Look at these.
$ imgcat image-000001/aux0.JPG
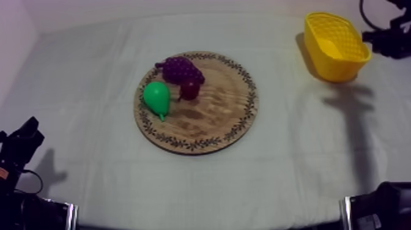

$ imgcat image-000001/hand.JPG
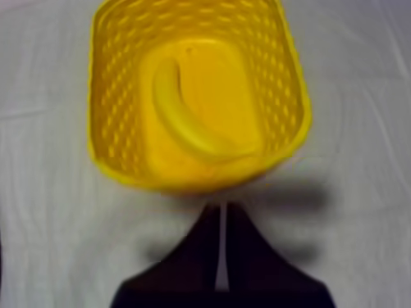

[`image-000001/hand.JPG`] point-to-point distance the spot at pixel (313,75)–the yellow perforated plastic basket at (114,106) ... 23.1 cm
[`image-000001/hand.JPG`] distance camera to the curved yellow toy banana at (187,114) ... 33.5 cm
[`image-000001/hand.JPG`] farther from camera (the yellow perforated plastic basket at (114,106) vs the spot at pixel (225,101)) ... the spot at pixel (225,101)
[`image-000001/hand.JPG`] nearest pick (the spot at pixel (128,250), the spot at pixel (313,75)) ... the spot at pixel (128,250)
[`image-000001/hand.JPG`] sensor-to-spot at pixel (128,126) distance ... 31.4 cm
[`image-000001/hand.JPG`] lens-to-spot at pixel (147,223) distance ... 31.6 cm
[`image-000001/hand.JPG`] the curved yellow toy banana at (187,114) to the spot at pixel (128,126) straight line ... 6.4 cm
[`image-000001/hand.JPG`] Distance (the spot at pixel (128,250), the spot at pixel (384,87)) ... 36.0 cm
